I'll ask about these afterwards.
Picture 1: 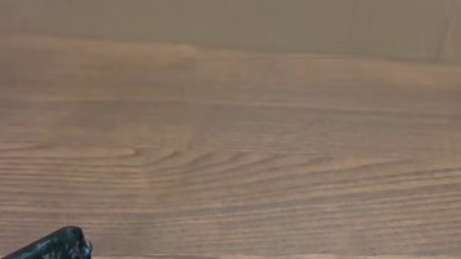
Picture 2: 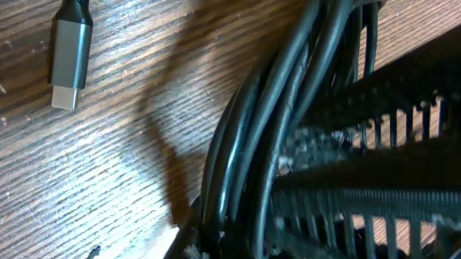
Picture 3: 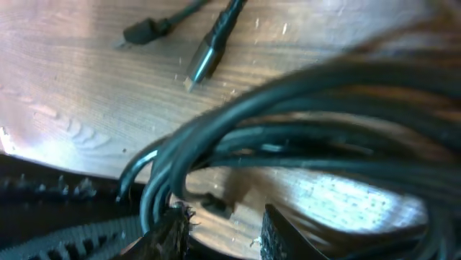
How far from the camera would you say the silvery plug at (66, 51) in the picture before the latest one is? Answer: 9.7 centimeters.
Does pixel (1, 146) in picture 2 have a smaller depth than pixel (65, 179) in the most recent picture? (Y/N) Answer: N.
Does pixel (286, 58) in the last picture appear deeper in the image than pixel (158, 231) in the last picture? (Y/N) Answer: Y.
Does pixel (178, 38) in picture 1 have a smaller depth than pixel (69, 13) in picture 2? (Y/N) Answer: N.
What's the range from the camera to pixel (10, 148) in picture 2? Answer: 10.5 centimeters.
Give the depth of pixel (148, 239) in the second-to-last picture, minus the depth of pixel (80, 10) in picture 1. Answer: -44.4 centimeters.
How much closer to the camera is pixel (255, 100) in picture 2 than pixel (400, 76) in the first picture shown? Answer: 46.3 centimeters.
